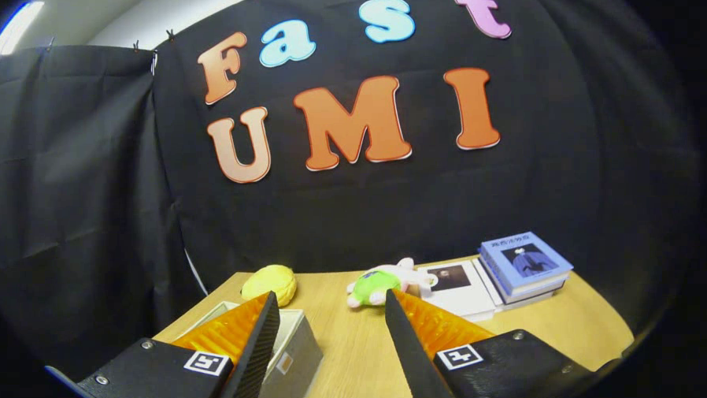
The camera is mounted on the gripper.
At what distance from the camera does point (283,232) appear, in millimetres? 950 millimetres
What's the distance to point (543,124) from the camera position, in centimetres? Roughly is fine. 71 centimetres
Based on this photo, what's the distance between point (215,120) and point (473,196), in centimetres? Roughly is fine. 105 centimetres
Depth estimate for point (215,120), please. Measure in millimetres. 923 millimetres
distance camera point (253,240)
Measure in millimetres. 982 millimetres
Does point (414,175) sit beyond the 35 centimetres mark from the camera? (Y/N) Y
